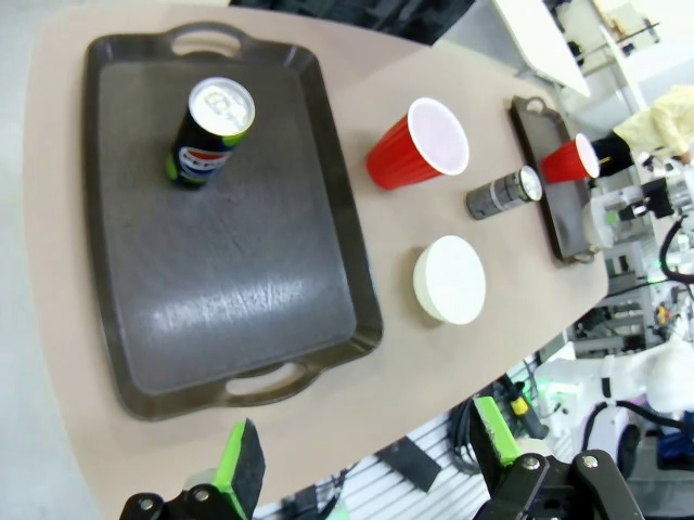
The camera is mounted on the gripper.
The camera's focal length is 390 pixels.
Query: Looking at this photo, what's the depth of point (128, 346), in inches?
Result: 12 in
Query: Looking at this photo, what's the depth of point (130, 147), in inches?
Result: 13 in
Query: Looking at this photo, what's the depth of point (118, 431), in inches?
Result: 12 in
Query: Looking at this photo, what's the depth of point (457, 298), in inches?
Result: 20 in
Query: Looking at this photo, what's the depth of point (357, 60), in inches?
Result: 22 in
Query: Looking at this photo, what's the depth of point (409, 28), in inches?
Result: 24 in
